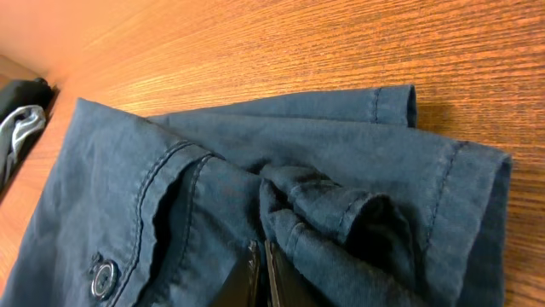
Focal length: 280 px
[request] Give the two-axis move, ignoring depth, that centers the gripper on the metal button. (Unit: centimeters) Use a full sentence.
[reply] To point right at the metal button, I need to shift 7.7 centimeters to the left and 4.1 centimeters down.
[request] Could you estimate how far the stitched denim hem at pixel (473, 174) is from the fingertips of the gripper? (Unit: centimeters) Use a full sentence.
[reply] Right now, the stitched denim hem at pixel (473, 174) is 6.6 centimeters from the gripper tips.
[request] Along the approach axis only, how far from the fingertips to the metal button? (Unit: centimeters) Use a full sentence.
[reply] In the pointing direction, the distance still to close between the jaws and the metal button is 1.8 centimeters.
